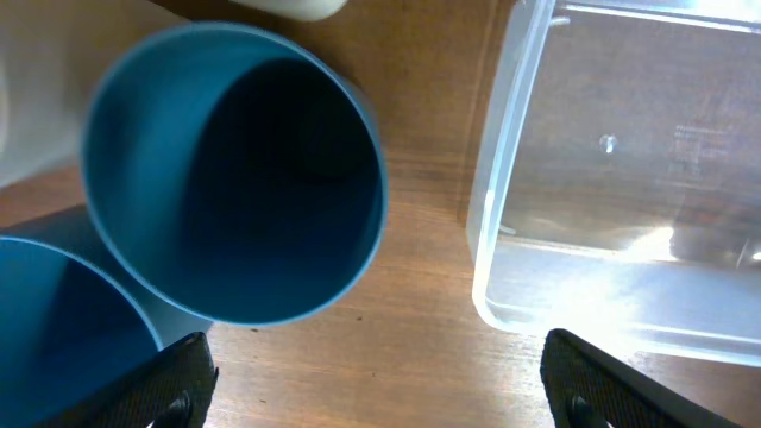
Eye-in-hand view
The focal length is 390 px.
Q1. If a grasp were aimed at the exact centre of this view, on which side of the gripper would the container at (614,213) be, left or right?
A1. Right

Q2. Which direction, right or left, do you sweep the blue cup at (233,168) to get it farther from the gripper, as the camera sees it?
A2. Left

